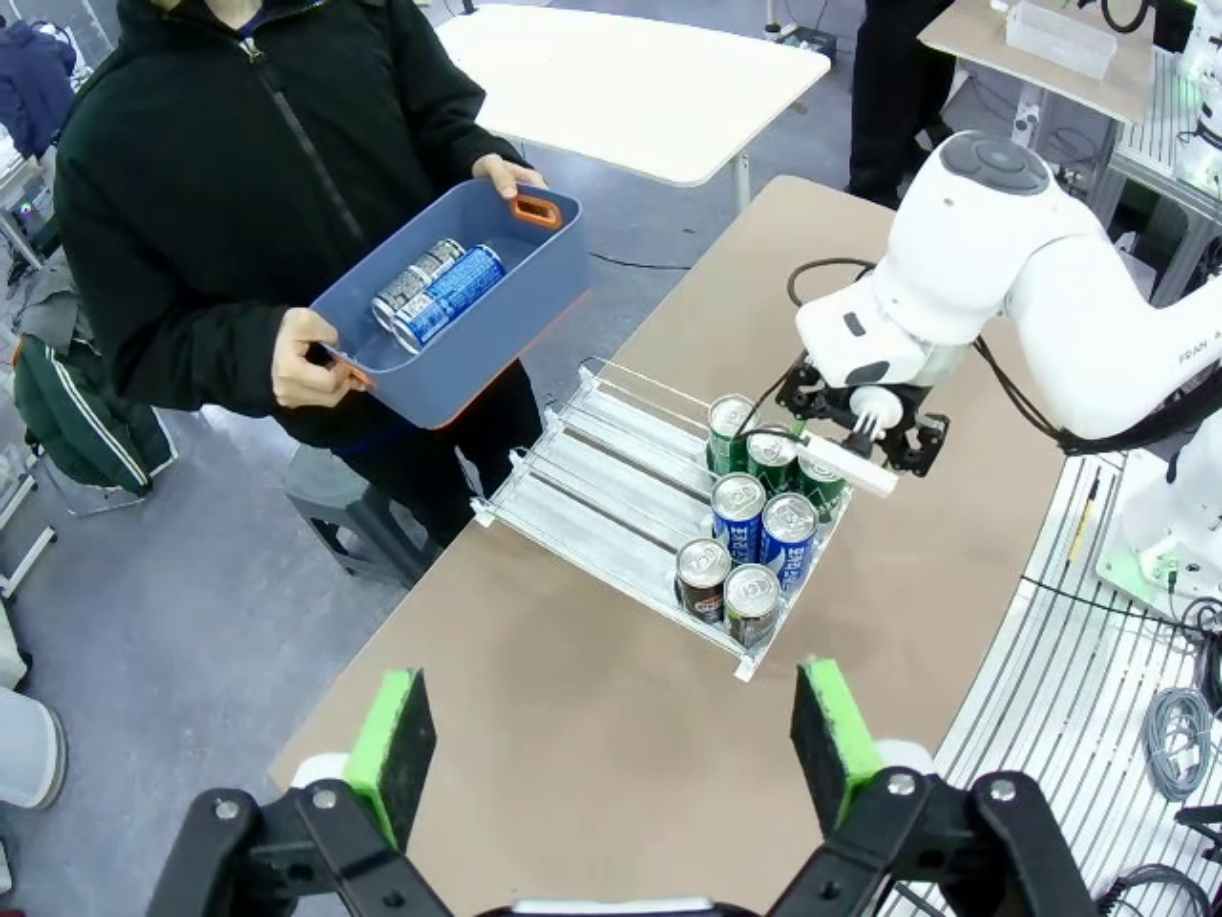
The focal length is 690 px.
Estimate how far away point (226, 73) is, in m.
0.53
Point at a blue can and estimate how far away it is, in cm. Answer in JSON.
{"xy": [787, 543], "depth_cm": 61.2}
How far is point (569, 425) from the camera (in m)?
0.88
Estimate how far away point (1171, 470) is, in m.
0.69
